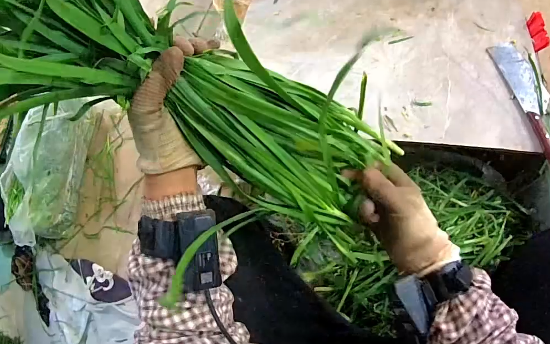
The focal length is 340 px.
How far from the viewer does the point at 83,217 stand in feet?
3.879

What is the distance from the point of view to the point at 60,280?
113.5cm

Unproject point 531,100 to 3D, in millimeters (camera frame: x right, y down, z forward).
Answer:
(479, -137, 495)

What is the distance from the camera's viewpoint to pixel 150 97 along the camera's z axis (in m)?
0.249

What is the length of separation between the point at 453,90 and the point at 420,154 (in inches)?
6.13

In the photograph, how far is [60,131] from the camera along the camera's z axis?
41.54 inches

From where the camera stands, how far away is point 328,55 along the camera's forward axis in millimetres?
680

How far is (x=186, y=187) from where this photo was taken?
306 mm

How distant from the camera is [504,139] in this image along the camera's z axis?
499mm

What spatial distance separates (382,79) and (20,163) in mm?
1077

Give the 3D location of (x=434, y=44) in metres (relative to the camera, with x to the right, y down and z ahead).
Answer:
(0.324, -0.263, 0.607)

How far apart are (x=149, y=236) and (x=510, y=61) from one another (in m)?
0.697

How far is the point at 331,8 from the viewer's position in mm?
726

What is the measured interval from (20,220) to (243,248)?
88.0cm

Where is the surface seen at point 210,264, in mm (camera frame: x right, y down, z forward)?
(-56, 79, 280)

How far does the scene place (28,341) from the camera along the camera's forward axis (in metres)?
1.096

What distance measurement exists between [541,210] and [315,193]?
53.4cm

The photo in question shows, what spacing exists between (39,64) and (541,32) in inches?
33.44
